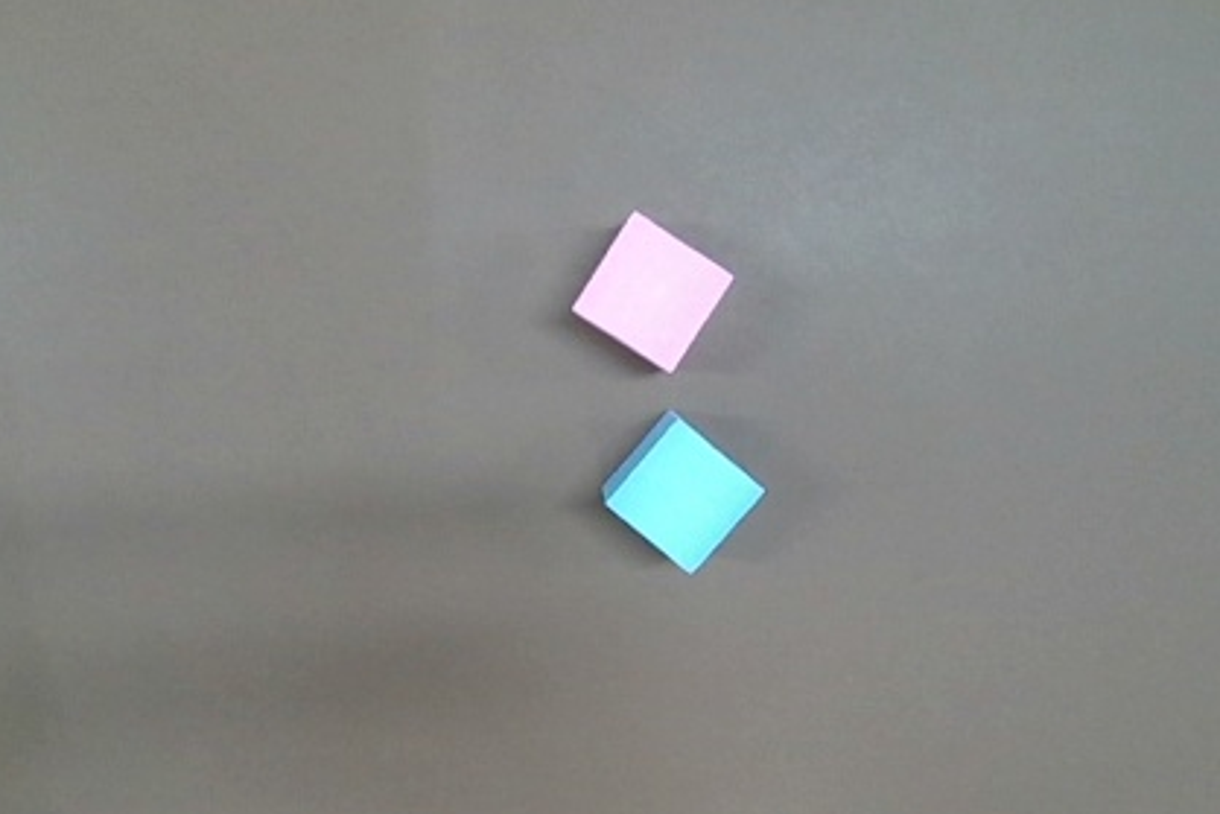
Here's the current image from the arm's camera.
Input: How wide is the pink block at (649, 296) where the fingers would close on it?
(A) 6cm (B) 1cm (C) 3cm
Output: (A) 6cm
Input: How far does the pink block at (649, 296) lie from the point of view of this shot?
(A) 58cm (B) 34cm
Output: (A) 58cm
